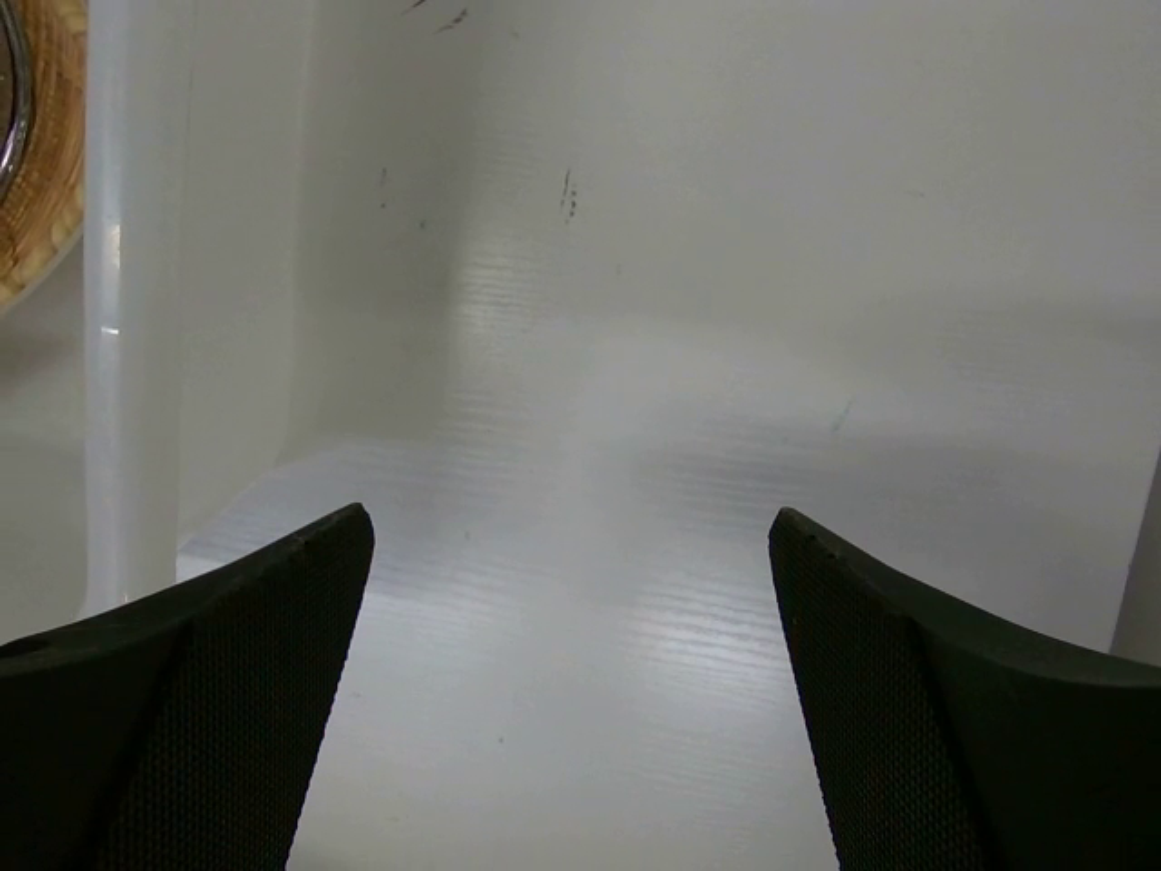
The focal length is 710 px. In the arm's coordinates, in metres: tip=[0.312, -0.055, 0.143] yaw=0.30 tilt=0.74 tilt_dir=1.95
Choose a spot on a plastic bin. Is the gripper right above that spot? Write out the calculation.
Plastic bin: pixel (577, 285)
Where the gripper would land: (606, 436)
Gap right in the picture ≈ -0.011 m
Gap up in the picture ≈ 0.057 m
Picture right, in the arm's axes = (cos(yaw), sin(yaw)) = (cos(0.30), sin(0.30)) = (0.955, 0.296)
Picture up, in the arm's axes = (-sin(yaw), cos(yaw)) = (-0.296, 0.955)
Move = gap right × picture right + gap up × picture up = -0.011 × (0.955, 0.296) + 0.057 × (-0.296, 0.955) = (-0.027, 0.051) m
New position = tip + move = (0.312, -0.055) + (-0.027, 0.051) = (0.285, -0.004) m
Distance to move = √((-0.027)² + 0.051²) = 0.058 m
Lined up (within 0.02 m)? 0.058 ≥ 0.02, so no
